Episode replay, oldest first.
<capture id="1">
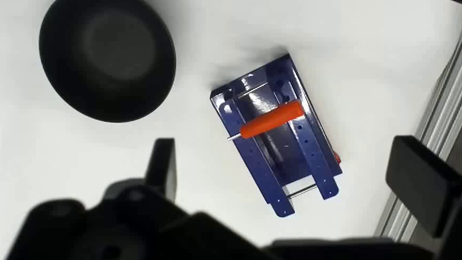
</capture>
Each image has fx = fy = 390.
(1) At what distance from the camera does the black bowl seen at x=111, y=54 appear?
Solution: around 57.4 cm
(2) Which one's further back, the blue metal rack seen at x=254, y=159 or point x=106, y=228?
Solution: the blue metal rack seen at x=254, y=159
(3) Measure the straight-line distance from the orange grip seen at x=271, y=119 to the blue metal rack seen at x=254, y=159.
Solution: around 7.3 cm
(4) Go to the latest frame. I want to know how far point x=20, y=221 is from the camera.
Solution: around 68.1 cm
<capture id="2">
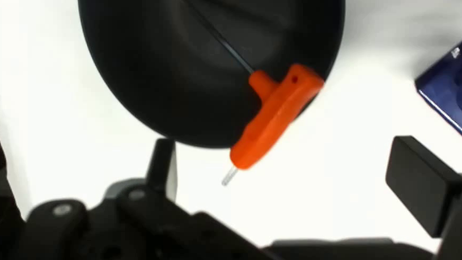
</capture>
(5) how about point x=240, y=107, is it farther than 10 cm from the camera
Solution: yes
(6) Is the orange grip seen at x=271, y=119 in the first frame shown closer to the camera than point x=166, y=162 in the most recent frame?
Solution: no
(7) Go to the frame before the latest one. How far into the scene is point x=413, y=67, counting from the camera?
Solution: around 55.6 cm
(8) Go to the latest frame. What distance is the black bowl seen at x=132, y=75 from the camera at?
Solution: around 31.9 cm
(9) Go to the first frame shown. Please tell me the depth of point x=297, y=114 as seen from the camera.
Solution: around 51.5 cm
